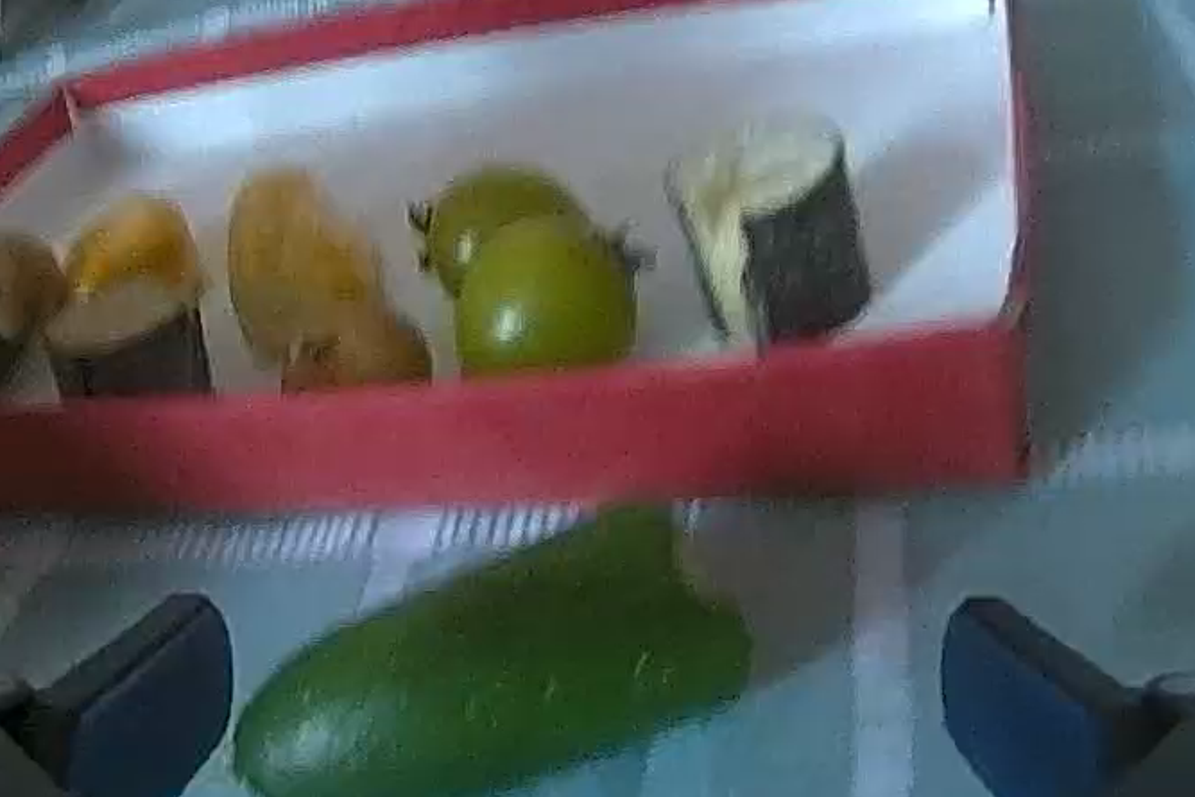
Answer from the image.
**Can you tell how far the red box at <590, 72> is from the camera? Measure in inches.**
About 16 inches.

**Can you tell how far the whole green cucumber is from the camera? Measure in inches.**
About 7 inches.

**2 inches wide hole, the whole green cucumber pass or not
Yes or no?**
Yes.

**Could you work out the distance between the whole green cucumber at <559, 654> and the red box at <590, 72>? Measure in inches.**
About 9 inches.

